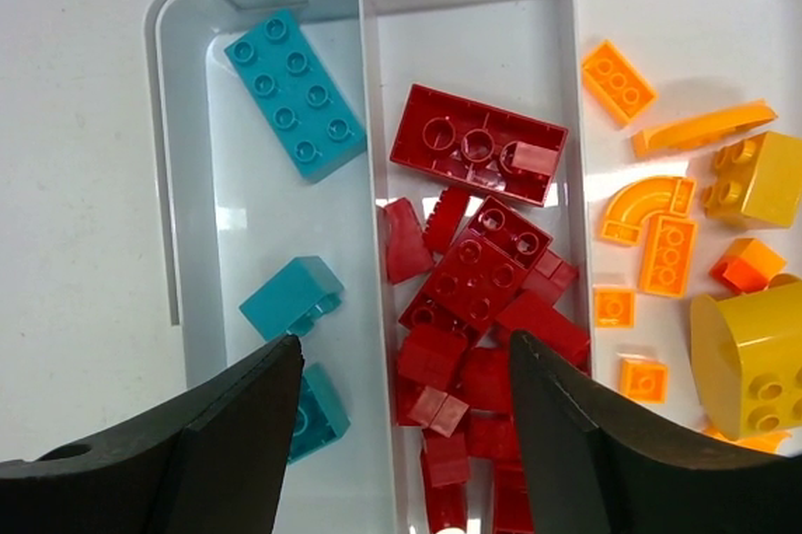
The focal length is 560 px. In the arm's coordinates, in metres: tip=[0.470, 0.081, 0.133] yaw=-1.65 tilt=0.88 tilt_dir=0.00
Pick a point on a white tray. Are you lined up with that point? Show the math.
White tray: pixel (474, 23)
Spot straight below the gripper: (429, 322)
Error right in the image ≈ 0.019 m
Error up in the image ≈ 0.126 m
Image right, in the arm's axes = (cos(yaw), sin(yaw)) = (cos(-1.65), sin(-1.65)) = (-0.079, -0.997)
Image up, in the arm's axes = (-sin(yaw), cos(yaw)) = (0.997, -0.079)
Move = error right × image right + error up × image up = 0.019 × (-0.079, -0.997) + 0.126 × (0.997, -0.079) = (0.124, -0.029) m
Goal = tip + move = (0.470, 0.081) + (0.124, -0.029) = (0.594, 0.052) m
Distance to move = √(0.124² + (-0.029)²) = 0.127 m
Lined up (within 0.02 m)? 0.127 ≥ 0.02, so no
